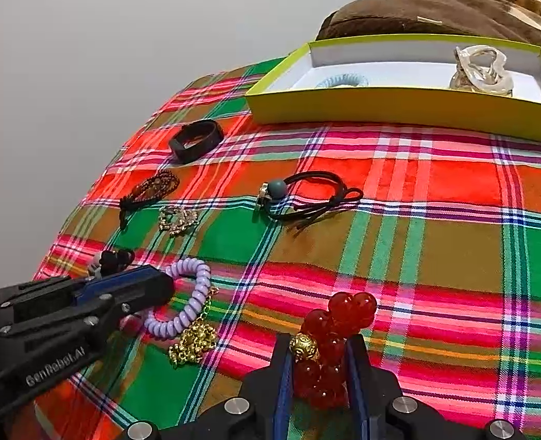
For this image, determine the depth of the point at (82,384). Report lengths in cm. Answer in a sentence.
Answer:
In this image, the depth of the point at (82,384) is roughly 16.9 cm.
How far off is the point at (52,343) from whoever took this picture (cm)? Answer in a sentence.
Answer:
The point at (52,343) has a depth from the camera of 10.4 cm.
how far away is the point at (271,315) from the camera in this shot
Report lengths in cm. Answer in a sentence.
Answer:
In this image, the depth of the point at (271,315) is roughly 15.5 cm.
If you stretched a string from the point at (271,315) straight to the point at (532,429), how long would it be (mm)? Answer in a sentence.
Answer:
The straight-line distance between the point at (271,315) and the point at (532,429) is 133 mm.
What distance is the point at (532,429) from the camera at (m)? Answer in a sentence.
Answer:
The distance between the lens and the point at (532,429) is 0.070 m.
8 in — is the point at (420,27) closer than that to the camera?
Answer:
no
